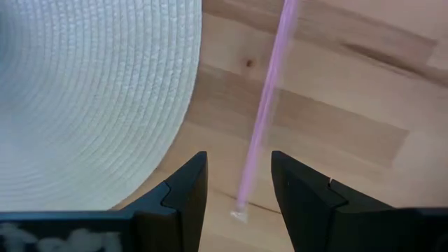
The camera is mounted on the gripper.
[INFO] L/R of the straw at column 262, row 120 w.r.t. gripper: right
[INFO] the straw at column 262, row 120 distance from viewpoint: 16.7 cm
